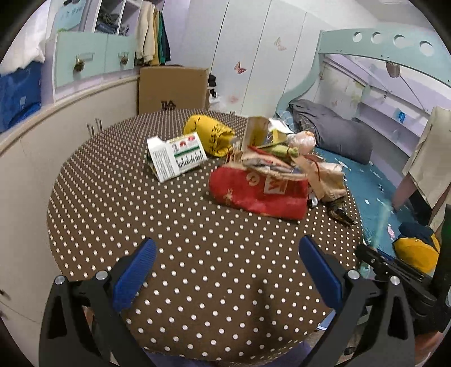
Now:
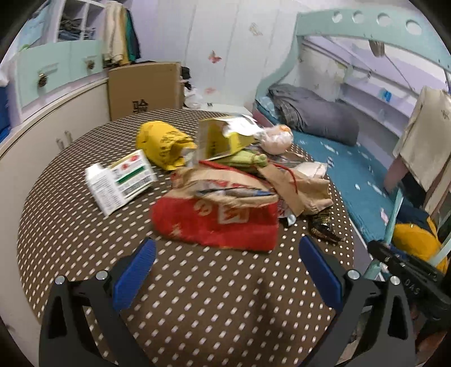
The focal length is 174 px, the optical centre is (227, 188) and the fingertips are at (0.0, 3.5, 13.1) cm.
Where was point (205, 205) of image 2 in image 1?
[254, 177]
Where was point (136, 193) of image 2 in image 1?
[188, 168]
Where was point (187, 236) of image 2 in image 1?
[236, 202]
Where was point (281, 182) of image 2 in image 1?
[308, 170]
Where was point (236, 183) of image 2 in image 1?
[278, 163]
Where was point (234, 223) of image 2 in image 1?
[275, 194]
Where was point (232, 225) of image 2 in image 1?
[273, 195]
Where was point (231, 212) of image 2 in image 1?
[274, 184]
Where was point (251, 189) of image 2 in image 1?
[289, 168]
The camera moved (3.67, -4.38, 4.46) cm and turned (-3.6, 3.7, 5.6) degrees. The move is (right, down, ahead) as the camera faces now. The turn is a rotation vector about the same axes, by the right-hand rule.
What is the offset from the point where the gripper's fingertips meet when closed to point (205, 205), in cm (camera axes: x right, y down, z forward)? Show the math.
Match in image 1: (254, 177)
Lens distortion: small
With the camera's turn undone = (254, 177) rotated by (3.6, -3.7, -5.6) degrees = (241, 164)
Shift in y = 164 - 205 = -41 px
Pixels from centre = 164 - 188 = -24 px
Depth = (focal length * move down - pixels from centre * move ahead) / shift = (174 * (-4.38) - (-24) * 4.46) / (-41) = (-762.12 - (-107.04)) / (-41) = -655.08 / (-41) = 16.0 cm
Right of the camera = (x - centre x) * depth / focal length = (205 - 227) * 16.0 / 174 = -2.0 cm
Down from the camera = (y - centre y) * depth / focal length = (205 - 188) * 16.0 / 174 = 1.6 cm
From the fingertips = (right, down, depth) - fingertips = (-2.0, 1.6, 16.0) - (0.0, 3.5, 13.1) = (-2.0, -1.9, 2.9) cm
Is that point where the fingertips would close? no
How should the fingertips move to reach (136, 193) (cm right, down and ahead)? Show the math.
Match in image 1: (188, 168)
Lens distortion: too large to triangulate
Estimated depth ~ 18.7 cm
Right of the camera ~ -10.8 cm
Down from the camera ~ 0.6 cm
From the fingertips = (right, down, depth) - fingertips = (-10.8, 0.6, 18.7) - (0.0, 3.5, 13.1) = (-10.8, -2.9, 5.6) cm
Is that point where the fingertips would close? no
